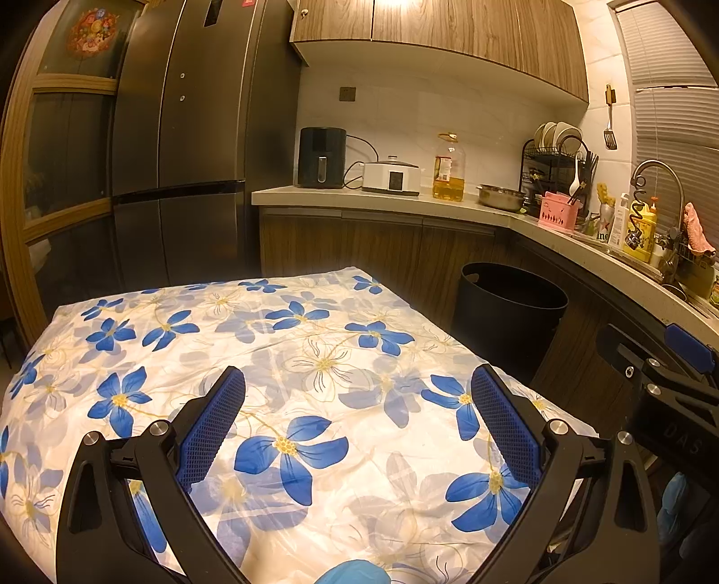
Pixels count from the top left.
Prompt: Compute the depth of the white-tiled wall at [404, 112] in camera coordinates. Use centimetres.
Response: It's 126.0 cm away.

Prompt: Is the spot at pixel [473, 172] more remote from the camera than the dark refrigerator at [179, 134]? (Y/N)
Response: Y

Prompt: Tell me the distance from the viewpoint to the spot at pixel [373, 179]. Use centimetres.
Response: Looks like 115.3 cm.

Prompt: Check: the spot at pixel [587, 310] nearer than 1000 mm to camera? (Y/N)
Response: Y

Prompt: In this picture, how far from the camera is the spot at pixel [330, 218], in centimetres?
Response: The camera is 97.9 cm from the spot at pixel [330, 218].

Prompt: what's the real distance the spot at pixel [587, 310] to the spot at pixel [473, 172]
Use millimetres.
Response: Around 1129 mm.

